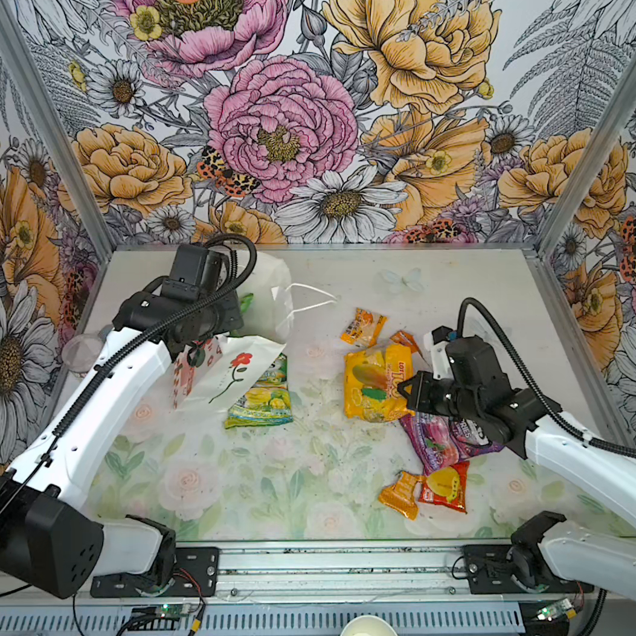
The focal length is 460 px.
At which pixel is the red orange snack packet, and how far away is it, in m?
(447, 485), 0.830 m
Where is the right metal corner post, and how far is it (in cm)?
(600, 131), 100.5 cm
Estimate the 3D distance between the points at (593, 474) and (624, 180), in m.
0.734
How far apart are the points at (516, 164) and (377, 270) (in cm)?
41.4
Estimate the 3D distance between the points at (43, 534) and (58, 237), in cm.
79.9
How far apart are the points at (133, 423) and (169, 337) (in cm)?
48.8
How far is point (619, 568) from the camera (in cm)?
53.2
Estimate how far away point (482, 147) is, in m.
1.051
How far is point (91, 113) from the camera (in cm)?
96.7
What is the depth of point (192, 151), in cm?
104.2
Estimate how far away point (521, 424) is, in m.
0.576
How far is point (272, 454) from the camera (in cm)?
87.9
